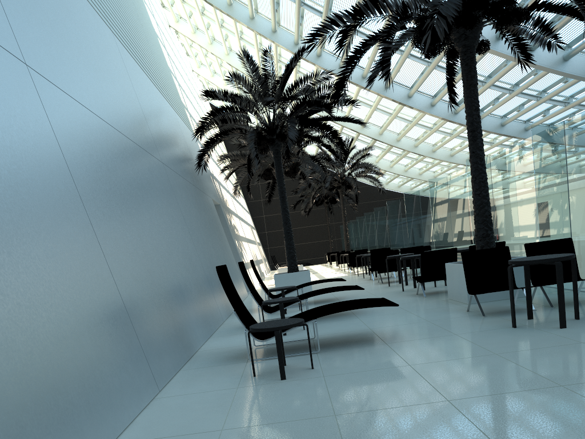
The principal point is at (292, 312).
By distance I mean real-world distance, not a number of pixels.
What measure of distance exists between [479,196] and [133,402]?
6.61 meters

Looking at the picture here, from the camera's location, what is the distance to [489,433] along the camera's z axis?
2.92 meters

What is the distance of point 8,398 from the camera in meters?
2.65

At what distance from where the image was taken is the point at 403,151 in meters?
28.5

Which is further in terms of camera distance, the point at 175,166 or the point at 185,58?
the point at 185,58

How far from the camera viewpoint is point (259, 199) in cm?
3808

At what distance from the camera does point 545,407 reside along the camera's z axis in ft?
10.5

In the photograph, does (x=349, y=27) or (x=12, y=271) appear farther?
(x=349, y=27)

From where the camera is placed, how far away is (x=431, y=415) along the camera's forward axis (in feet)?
11.0

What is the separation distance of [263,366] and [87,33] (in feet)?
18.7

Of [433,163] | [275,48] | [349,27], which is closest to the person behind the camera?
[349,27]

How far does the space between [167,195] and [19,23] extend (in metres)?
4.19

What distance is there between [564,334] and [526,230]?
482 centimetres

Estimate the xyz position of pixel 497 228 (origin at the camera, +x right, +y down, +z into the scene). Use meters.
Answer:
(4.37, -1.78, 10.62)

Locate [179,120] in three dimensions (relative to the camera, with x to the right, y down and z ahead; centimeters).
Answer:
(-334, -569, 1477)

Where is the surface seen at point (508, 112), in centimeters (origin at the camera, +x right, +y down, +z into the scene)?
(827, -762, 1904)

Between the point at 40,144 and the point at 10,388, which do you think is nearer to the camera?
the point at 10,388

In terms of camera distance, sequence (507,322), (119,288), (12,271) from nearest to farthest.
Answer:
(12,271)
(119,288)
(507,322)

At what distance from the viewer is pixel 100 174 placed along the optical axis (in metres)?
5.57

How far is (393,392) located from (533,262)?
2.64 metres

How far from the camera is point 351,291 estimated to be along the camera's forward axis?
12.8 metres

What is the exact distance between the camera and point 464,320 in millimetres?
6628

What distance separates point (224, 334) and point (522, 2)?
35.1ft
